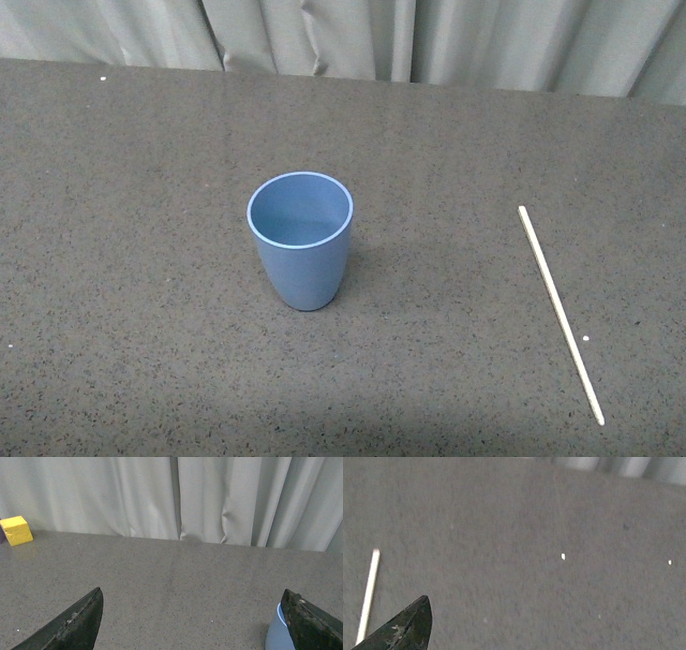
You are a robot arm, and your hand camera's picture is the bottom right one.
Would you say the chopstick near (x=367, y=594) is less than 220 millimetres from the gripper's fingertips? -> no
